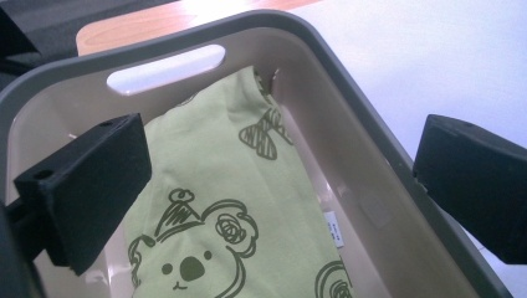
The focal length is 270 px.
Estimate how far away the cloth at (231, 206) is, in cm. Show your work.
Real span ≈ 12.0 cm
Edges: (128, 247), (308, 177)
Span in pixels = √((308 - 128)² + (247 - 177)²) = 193 px
Distance = focal length × real span / span in pixels = 270 × 12.0 / 193 = 16.8 cm
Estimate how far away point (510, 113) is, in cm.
25.3
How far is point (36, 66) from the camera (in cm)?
104.0
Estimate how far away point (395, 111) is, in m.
0.251
